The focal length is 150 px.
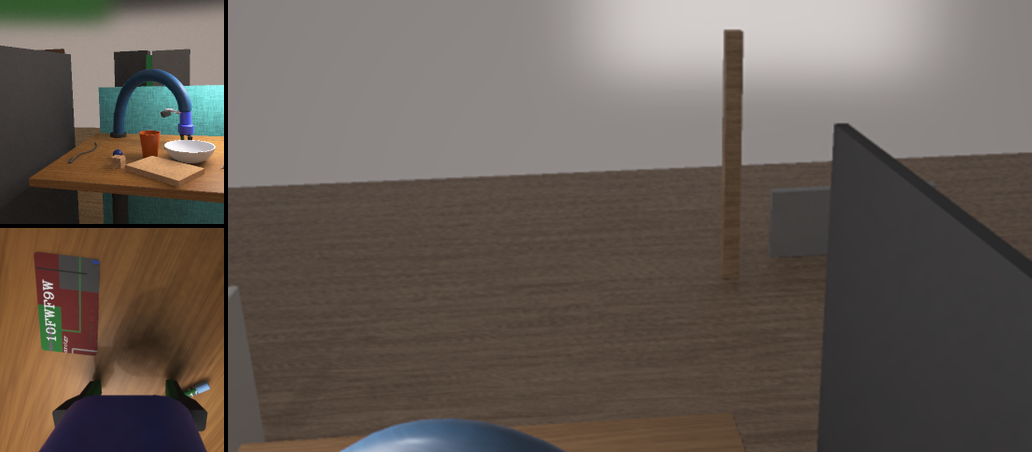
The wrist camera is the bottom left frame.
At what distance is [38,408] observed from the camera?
0.188m

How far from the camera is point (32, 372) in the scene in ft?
0.578

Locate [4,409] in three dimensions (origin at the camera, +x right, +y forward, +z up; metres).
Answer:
(-0.114, 0.199, -0.079)

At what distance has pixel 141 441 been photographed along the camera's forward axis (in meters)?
0.061

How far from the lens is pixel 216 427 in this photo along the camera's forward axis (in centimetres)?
14.9

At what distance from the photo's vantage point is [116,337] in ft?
0.475

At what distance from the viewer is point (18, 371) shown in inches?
7.05

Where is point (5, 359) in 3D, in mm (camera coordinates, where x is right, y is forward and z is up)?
(-101, 178, -20)

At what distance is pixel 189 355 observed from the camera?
13.3 cm

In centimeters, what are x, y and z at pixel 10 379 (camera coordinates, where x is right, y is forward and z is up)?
(-10.0, 18.4, -4.1)

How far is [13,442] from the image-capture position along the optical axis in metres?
0.212

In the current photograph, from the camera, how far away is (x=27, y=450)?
0.697 ft
